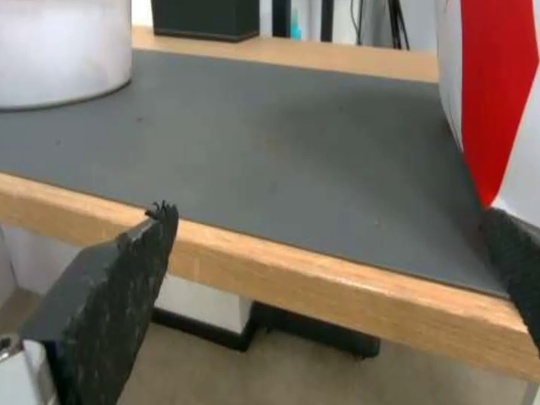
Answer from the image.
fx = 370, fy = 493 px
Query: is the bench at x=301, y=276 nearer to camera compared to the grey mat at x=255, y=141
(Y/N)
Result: Y
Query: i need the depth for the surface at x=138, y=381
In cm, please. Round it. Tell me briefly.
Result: Depth: 117 cm.
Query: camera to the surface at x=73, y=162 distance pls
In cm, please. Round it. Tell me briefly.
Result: 33 cm, roughly.
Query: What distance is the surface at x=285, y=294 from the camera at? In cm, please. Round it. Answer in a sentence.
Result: It's 24 cm away.
